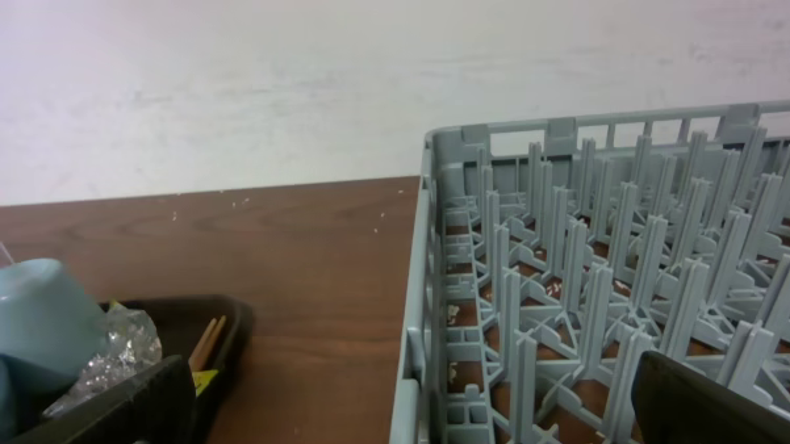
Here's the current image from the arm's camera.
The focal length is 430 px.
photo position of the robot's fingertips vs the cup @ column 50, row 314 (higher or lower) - lower
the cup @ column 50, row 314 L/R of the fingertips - left
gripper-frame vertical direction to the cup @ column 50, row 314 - down
